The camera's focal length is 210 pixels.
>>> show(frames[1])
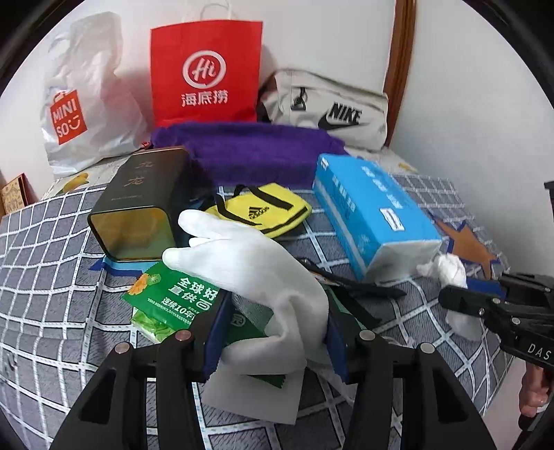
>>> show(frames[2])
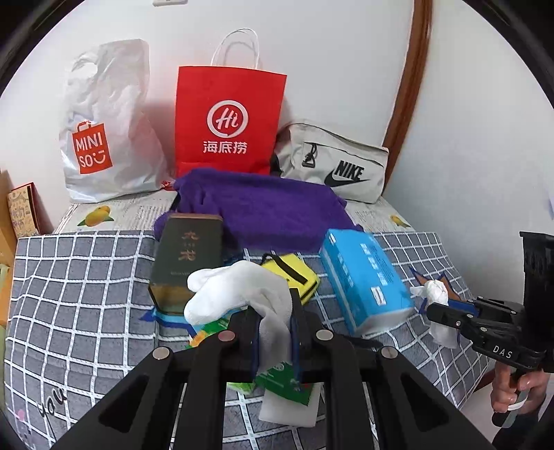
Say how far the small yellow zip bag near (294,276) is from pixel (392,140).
27.8 inches
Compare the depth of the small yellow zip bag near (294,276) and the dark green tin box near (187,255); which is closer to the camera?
the dark green tin box
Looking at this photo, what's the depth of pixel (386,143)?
26.5 inches
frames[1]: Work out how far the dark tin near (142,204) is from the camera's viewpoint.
5.4 inches
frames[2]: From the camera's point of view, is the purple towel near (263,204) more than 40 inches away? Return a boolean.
false
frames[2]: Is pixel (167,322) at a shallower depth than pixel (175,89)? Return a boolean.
true
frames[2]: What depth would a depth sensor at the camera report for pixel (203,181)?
17.5 inches
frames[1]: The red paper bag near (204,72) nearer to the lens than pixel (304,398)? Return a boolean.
false
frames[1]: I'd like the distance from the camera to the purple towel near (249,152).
13.7 inches
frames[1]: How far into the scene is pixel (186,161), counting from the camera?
8.0 inches
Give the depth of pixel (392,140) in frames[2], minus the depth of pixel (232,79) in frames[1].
12.5 inches
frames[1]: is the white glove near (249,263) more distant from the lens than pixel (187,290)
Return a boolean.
false
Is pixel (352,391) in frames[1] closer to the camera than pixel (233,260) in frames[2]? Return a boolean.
true
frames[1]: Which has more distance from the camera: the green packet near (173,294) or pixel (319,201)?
pixel (319,201)
